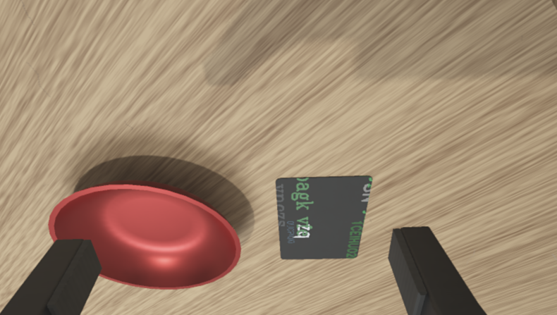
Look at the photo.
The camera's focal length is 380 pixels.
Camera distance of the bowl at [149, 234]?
Approximately 24.4 centimeters.
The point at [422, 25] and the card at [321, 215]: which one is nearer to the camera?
The point at [422, 25].
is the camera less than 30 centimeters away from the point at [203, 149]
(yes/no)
Yes.
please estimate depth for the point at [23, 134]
Approximately 19.0 centimeters.
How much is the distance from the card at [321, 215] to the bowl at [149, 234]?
Approximately 11.1 centimeters.
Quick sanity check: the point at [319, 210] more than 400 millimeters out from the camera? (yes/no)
No.
